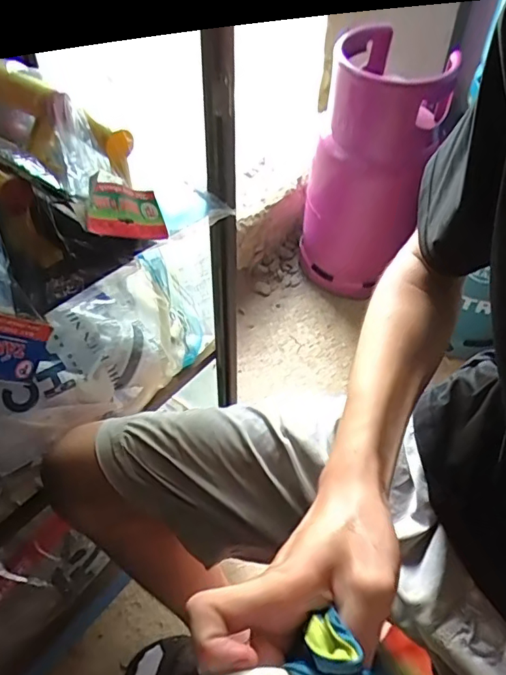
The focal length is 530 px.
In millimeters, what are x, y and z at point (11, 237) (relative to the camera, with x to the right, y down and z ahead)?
(-199, -83, 440)

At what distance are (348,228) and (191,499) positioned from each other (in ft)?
3.262

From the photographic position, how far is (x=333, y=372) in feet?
4.176

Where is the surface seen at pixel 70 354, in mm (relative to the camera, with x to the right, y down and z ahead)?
(-204, 19, 594)

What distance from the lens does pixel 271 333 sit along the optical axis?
1362 mm

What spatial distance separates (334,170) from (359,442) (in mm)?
1054

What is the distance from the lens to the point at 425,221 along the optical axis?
0.431 m

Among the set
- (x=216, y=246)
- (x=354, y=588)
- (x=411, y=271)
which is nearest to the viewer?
(x=354, y=588)

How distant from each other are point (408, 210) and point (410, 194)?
4.1cm

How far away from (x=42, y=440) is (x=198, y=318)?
0.249 m

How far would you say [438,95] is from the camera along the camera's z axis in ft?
3.585

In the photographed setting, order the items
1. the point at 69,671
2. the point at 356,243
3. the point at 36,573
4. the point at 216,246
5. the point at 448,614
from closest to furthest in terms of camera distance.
the point at 448,614 < the point at 216,246 < the point at 36,573 < the point at 69,671 < the point at 356,243

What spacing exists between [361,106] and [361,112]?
0.042ft

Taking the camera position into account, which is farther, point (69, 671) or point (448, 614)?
point (69, 671)

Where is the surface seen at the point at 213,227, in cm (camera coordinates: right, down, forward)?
(-4.1, -11.3, 54.8)

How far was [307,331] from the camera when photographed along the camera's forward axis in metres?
1.383

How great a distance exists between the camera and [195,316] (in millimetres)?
714

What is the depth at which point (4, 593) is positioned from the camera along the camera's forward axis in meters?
0.699

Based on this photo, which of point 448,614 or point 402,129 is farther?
point 402,129

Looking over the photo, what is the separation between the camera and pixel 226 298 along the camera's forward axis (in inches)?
25.73

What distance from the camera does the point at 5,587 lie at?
2.299ft

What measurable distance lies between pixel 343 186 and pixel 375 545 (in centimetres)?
113.1
